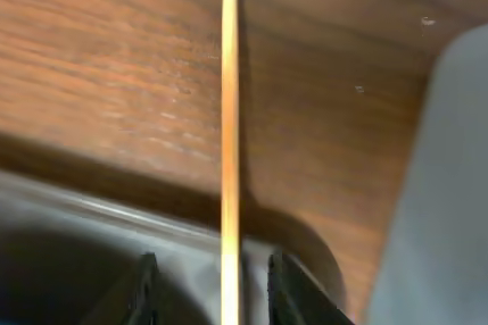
What two moves in the plane at right angles to the fingers would put the TCP in line with the wooden chopstick seen at column 230, row 116? Use a full sentence. The sideways and vertical offset from the gripper's axis to the wooden chopstick seen at column 230, row 116 is 11 millimeters right and 15 millimeters up.
How far does the arm still need to advance before the fingertips are even with the wooden chopstick seen at column 230, row 116? Use a full sentence. In the pointing direction, the distance still to close between the jaws and the wooden chopstick seen at column 230, row 116 is 85 millimeters.
